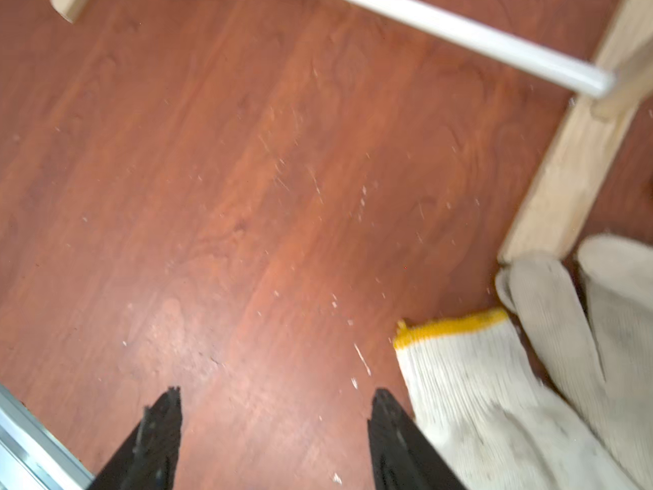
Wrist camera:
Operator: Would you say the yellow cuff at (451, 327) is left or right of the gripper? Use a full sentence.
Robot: To bring the tool in line with the yellow cuff at (451, 327), nudge it right.
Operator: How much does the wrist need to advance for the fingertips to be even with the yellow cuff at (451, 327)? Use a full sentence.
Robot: In the pointing direction, the distance still to close between the jaws and the yellow cuff at (451, 327) is 0.097 metres.
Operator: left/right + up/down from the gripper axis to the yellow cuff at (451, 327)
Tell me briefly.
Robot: Go 0.106 metres to the right and 0.062 metres down.
